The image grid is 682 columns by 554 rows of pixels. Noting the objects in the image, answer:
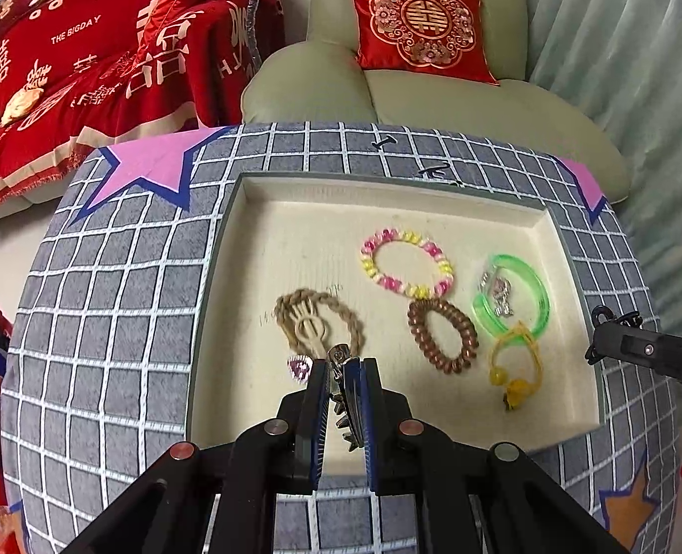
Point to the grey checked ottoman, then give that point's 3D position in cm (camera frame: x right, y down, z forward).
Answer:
[108, 326], at (-18.7, 3.8, 19.3)

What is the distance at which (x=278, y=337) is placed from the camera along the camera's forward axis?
0.201 meters

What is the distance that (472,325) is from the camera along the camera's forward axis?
0.629 feet

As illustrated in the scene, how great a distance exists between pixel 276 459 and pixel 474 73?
95.7 centimetres

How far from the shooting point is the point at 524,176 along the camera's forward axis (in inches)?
12.74

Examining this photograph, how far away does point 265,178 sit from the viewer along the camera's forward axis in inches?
9.29

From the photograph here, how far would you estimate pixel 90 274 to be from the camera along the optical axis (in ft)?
0.694

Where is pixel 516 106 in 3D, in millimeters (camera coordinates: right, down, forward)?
(467, -466, 636)

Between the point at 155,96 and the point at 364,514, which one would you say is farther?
the point at 155,96

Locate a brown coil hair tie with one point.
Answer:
(443, 336)

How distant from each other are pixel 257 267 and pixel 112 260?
5.65 inches

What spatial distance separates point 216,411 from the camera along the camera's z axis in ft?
0.556

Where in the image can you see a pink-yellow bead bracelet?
[406,263]

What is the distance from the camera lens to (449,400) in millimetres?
188

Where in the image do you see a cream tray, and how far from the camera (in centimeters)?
[392,202], 26.1 centimeters

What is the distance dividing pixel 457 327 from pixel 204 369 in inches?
6.57

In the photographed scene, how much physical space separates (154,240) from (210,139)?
0.480 feet

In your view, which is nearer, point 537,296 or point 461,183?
point 537,296

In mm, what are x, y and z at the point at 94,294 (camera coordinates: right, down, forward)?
(-215, 13, 205)

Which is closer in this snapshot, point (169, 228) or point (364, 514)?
point (364, 514)

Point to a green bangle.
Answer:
(512,294)

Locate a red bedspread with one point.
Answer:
(92, 63)

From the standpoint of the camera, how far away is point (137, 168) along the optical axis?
0.280 metres
